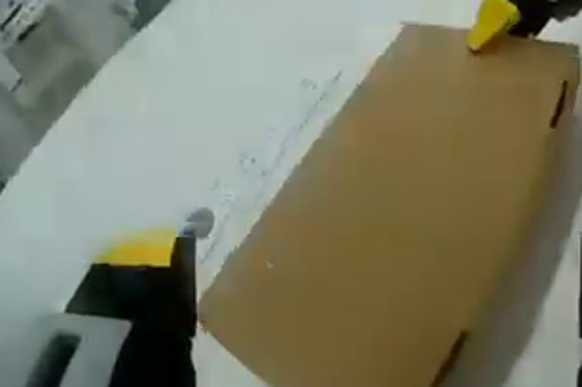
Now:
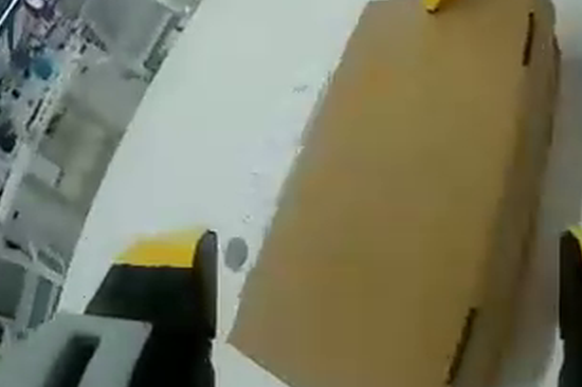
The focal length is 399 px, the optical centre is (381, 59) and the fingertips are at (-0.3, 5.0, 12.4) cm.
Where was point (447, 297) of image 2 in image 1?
[445, 318]
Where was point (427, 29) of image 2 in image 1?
[464, 67]
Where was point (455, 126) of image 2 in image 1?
[478, 166]
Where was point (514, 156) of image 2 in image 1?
[529, 204]
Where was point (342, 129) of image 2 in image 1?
[363, 141]
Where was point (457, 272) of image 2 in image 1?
[454, 300]
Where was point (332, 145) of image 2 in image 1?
[345, 153]
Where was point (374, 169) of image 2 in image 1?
[391, 188]
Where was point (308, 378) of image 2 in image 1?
[280, 372]
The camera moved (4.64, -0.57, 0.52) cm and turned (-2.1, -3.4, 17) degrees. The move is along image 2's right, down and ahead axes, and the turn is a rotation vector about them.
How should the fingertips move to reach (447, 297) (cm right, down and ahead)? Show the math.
In image 1: (445, 318)
Lens distortion: too large to triangulate
Estimated depth ≈ 16.1 cm
Right of the camera ≈ 3.1 cm
Down from the camera ≈ 11.1 cm
From the fingertips = (right, down, depth) − fingertips = (3.1, 11.1, 16.1) − (-0.3, 5.0, 12.4) = (3.4, 6.1, 3.7) cm
Would closing now pinch that exact spot? no
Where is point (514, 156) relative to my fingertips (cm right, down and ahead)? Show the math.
In image 1: (529, 204)
Lens distortion: too large to triangulate
Estimated depth ≈ 19.2 cm
Right of the camera ≈ 6.8 cm
Down from the camera ≈ 5.0 cm
From the fingertips = (right, down, depth) − fingertips = (6.8, 5.0, 19.2) − (-0.3, 5.0, 12.4) = (7.1, 0.0, 6.8) cm
Would closing now pinch that exact spot? no
